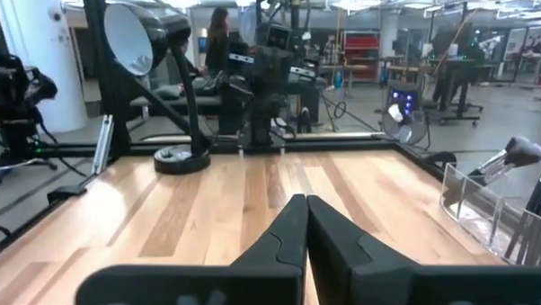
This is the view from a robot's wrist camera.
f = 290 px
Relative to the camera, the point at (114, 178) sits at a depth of 0.618 meters.
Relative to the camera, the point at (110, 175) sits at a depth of 0.633 meters.
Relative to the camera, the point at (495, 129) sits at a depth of 3.950 meters.
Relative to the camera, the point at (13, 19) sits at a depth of 3.338 meters.
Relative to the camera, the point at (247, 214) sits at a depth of 0.479 meters.
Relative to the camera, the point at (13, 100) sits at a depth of 0.691 meters.
